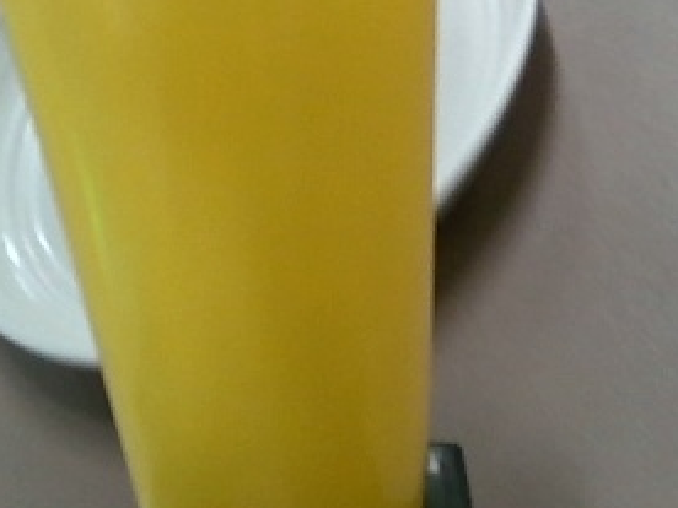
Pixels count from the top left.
Distance, pixel (23,25) to pixel (298,168) in m?
0.026 meters

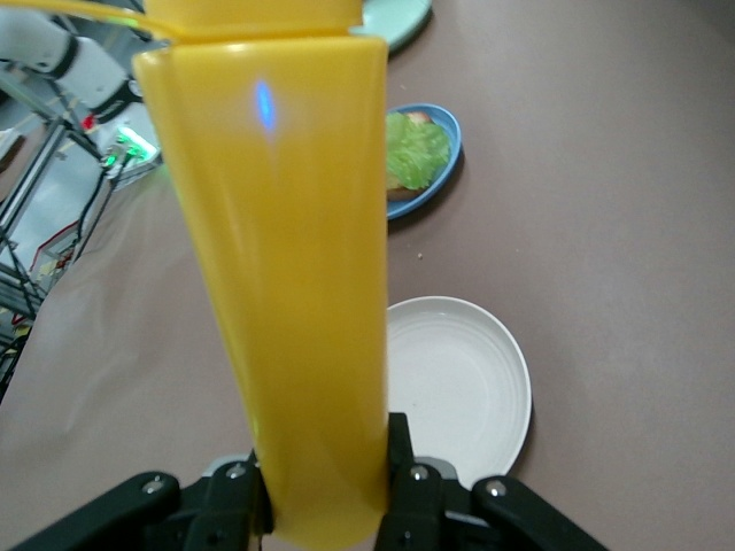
Distance, pixel (369,295) to pixel (516,370) in m?
0.315 meters

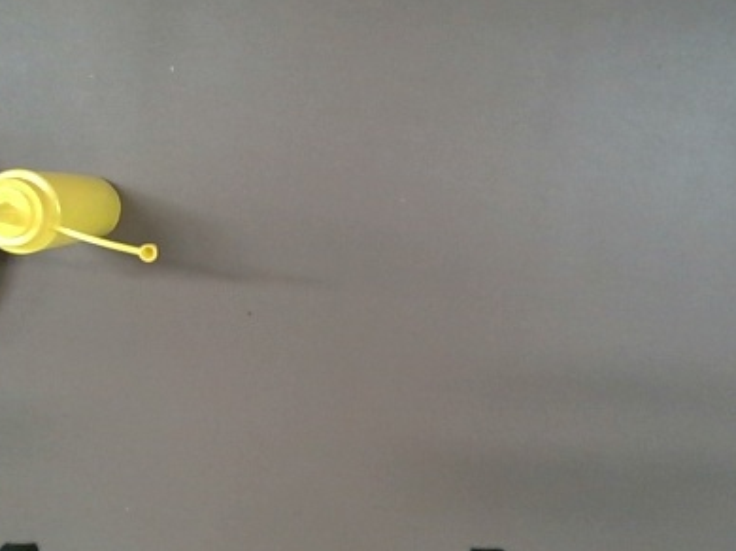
Distance, pixel (312,46) to pixel (618,283) in m?
0.292 meters

